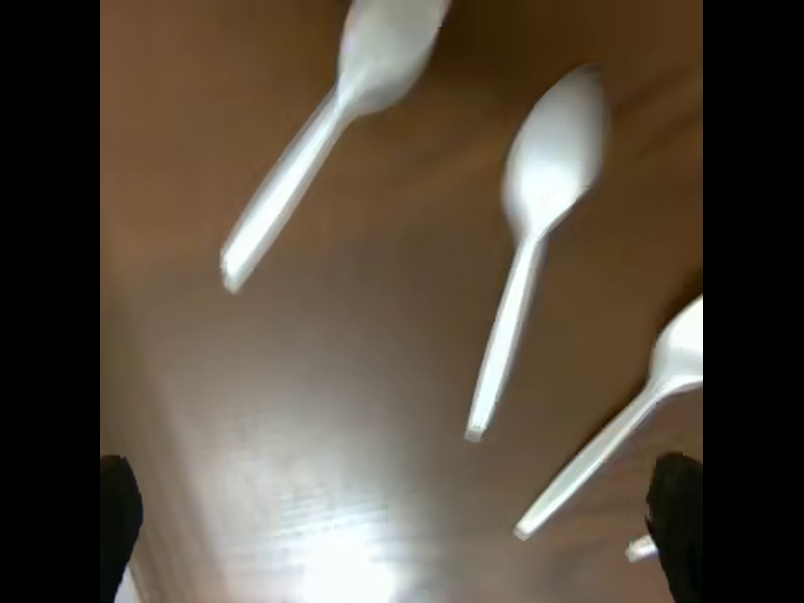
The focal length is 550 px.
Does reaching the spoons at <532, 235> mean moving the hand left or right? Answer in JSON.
{"result": "right"}
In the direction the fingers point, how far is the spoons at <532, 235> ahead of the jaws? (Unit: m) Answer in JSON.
{"result_m": 0.176}
